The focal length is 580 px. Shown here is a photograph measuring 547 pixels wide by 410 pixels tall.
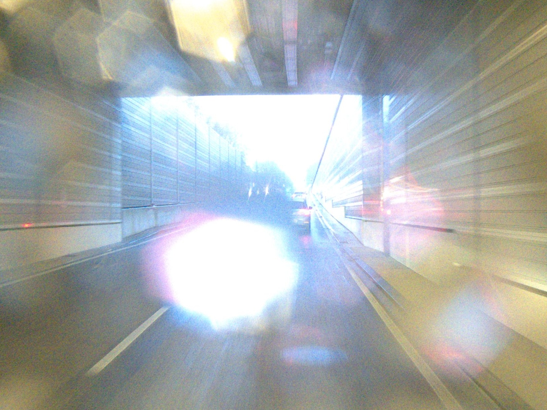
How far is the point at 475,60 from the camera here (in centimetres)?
811

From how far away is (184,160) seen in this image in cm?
3119

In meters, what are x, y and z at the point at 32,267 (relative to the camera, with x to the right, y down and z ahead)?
(-5.06, 1.25, 12.35)

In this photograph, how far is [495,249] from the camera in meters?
7.37

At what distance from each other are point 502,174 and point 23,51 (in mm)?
10318

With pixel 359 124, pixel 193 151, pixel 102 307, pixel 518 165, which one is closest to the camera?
pixel 518 165

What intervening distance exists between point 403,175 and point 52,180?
27.5 ft

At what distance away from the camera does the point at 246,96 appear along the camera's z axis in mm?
19243

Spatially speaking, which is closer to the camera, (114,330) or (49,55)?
(114,330)

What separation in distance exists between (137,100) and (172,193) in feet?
21.4

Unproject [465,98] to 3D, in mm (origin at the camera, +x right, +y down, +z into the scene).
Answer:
(2917, -1543, 8667)

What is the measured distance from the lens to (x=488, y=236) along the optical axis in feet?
24.9

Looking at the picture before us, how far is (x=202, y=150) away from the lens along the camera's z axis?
36.2 meters

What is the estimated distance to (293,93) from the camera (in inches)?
736

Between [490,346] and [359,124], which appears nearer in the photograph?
[490,346]

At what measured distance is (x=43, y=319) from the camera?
729 centimetres

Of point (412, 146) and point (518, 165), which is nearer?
point (518, 165)

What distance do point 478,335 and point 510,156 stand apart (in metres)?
2.08

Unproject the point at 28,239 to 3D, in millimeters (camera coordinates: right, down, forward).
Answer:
(-5357, 709, 12842)

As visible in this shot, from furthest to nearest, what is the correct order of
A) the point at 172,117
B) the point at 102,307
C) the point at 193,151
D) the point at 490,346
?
the point at 193,151 > the point at 172,117 > the point at 102,307 > the point at 490,346

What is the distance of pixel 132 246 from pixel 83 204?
2570 millimetres

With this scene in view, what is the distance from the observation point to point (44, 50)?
1371 centimetres

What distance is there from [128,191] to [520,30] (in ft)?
55.3
